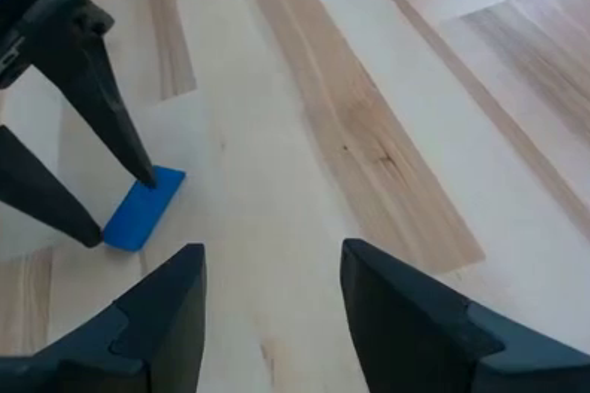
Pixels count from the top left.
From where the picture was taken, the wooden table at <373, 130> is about 0.23 m away.
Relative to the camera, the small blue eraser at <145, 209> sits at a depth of 0.23 m.
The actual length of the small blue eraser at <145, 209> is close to 0.05 m.
